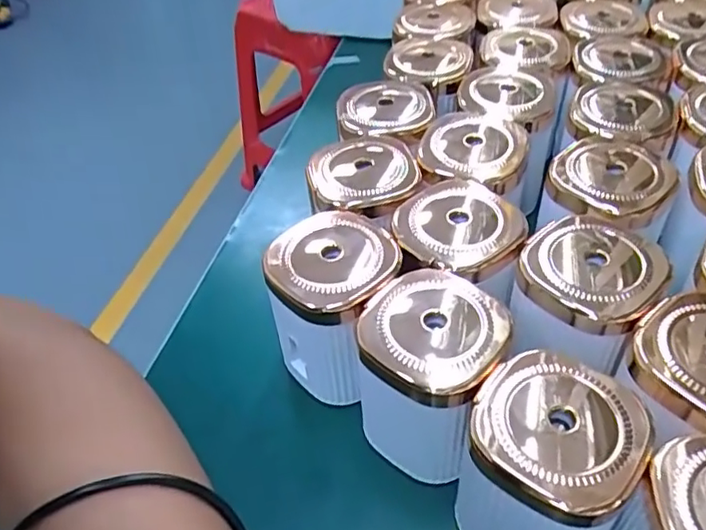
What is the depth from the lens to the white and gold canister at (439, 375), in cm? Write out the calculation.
Edge pixels: (433, 268), (433, 484)
Physical span across the view ~ 9.1 cm
Apparent span = 484 - 268 = 216 px
Focal length ~ 610 px
Distance from the camera = focal length * physical span / apparent span = 610 * 9.1 / 216 = 25.7 cm
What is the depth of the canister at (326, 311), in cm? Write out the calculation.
Edge pixels: (333, 210), (331, 405)
Physical span across the view ~ 9.1 cm
Apparent span = sqrt((333 - 331)**2 + (405 - 210)**2) = 195 px
Distance from the camera = focal length * physical span / apparent span = 610 * 9.1 / 195 = 28.5 cm
